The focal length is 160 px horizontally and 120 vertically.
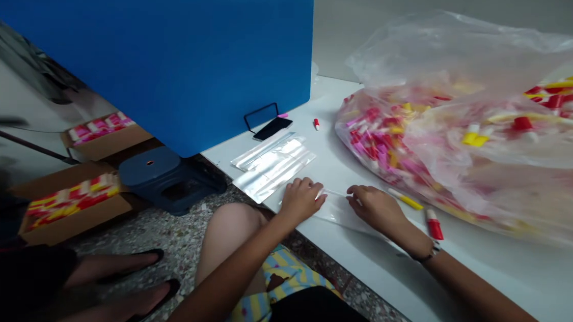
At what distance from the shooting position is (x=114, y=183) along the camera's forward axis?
0.958 m

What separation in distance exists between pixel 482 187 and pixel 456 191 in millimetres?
60

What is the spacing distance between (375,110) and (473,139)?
20.1 centimetres

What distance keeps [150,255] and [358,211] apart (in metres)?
1.150

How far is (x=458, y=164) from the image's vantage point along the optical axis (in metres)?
0.262

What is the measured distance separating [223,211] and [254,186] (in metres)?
0.098

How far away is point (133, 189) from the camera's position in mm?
809

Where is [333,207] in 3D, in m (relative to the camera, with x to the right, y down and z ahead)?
(0.107, 0.141, 0.376)

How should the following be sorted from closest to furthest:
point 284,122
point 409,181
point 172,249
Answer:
point 409,181
point 284,122
point 172,249

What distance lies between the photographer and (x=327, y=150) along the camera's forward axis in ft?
1.655

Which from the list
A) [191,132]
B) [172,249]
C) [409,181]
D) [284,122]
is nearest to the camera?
[409,181]

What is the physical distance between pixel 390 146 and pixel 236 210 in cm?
39.9

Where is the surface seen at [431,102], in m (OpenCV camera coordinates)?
(0.335, -0.179, 0.354)

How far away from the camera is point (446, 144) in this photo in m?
0.331

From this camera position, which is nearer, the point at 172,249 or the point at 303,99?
the point at 303,99

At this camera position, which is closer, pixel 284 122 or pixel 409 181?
pixel 409 181

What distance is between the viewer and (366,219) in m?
0.282

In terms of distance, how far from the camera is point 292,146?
470 millimetres

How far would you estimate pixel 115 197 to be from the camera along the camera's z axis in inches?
35.34

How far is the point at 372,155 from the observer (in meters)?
0.385

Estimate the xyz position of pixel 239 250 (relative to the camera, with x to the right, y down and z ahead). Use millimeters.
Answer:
(-80, 202, 290)

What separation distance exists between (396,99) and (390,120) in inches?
4.34
